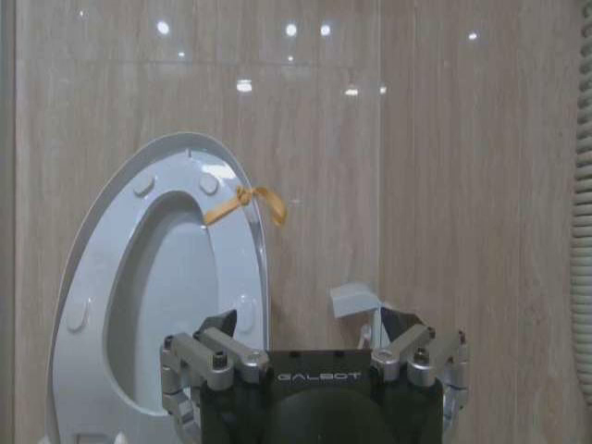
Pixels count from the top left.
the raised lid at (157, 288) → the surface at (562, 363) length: 24.2 inches
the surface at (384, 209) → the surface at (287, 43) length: 17.9 inches
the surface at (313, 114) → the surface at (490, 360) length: 25.8 inches
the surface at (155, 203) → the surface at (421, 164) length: 20.3 inches
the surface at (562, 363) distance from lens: 9.9 inches
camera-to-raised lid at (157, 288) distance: 23.5 inches
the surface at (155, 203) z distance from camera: 23.1 inches
